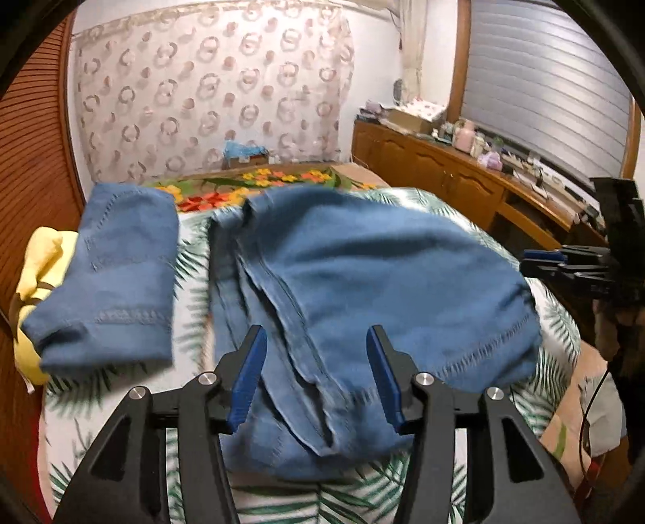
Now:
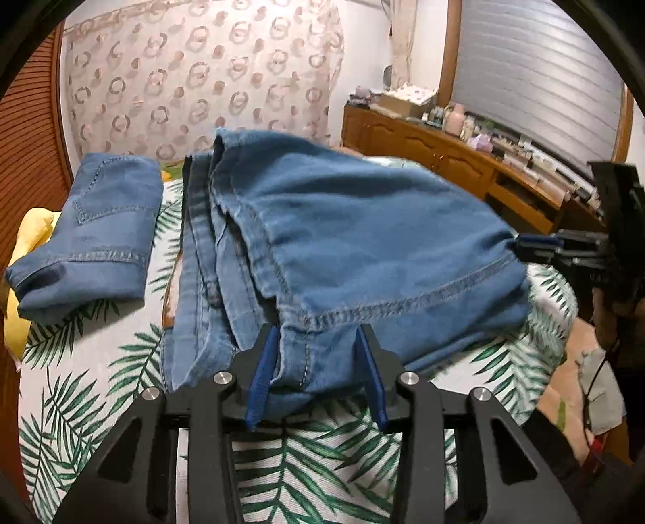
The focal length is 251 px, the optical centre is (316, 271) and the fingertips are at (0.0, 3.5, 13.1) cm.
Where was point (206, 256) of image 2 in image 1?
[239, 328]
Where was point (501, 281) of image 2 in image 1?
[516, 345]
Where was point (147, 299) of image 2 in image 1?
[175, 358]
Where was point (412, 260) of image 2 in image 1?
[437, 326]
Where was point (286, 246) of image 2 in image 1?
[320, 324]
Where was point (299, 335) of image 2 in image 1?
[342, 415]
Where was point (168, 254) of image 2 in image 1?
[192, 307]
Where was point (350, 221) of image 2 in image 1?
[380, 287]
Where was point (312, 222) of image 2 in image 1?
[344, 294]
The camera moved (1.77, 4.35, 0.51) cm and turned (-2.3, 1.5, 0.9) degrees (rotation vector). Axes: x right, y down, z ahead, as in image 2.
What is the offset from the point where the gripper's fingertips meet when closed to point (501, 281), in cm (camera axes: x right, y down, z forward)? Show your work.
In image 1: (516, 345)
Lens distortion: too large to triangulate
Depth by eye ≈ 15.1 cm
Right of the camera ≈ 13.9 cm
Down from the camera ≈ 0.8 cm
From the fingertips = (right, down, depth) − fingertips = (13.9, 0.8, 15.1) − (0.0, 3.5, 13.1) = (13.9, -2.7, 2.0) cm
Would closing now pinch that exact spot? no
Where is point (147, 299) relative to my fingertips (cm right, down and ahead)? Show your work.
In image 1: (175, 358)
Lens distortion: too large to triangulate
Depth by eye ≈ 16.3 cm
Right of the camera ≈ -13.3 cm
Down from the camera ≈ 2.3 cm
From the fingertips = (right, down, depth) − fingertips = (-13.3, 2.3, 16.3) − (0.0, 3.5, 13.1) = (-13.3, -1.2, 3.2) cm
Would closing now pinch that exact spot? no
